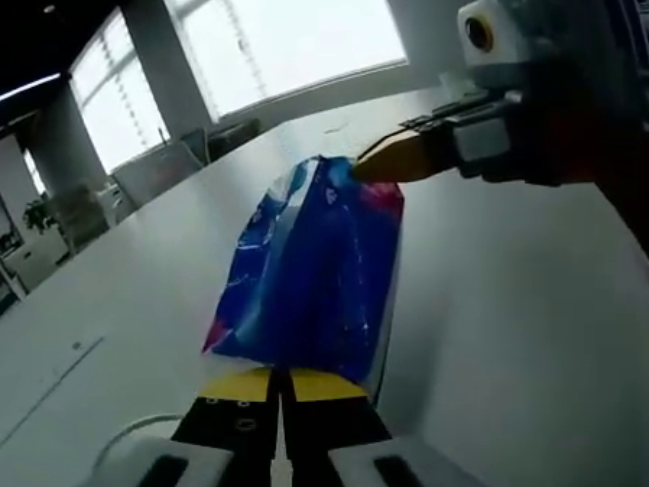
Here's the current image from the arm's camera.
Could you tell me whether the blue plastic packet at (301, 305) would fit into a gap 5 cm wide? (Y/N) N
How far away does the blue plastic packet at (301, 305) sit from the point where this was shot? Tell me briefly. The blue plastic packet at (301, 305) lies at roughly 4.8 in from the camera.
